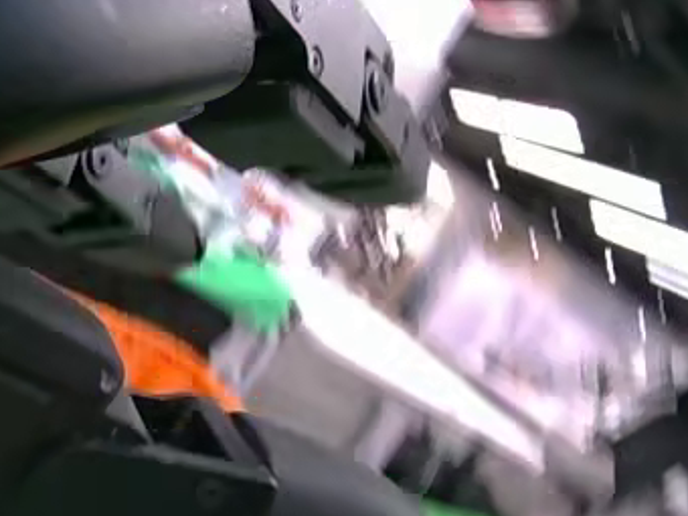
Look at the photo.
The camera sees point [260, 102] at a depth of 10.4 centimeters.
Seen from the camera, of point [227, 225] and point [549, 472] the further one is point [549, 472].
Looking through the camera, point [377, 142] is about 12.3 centimeters away.
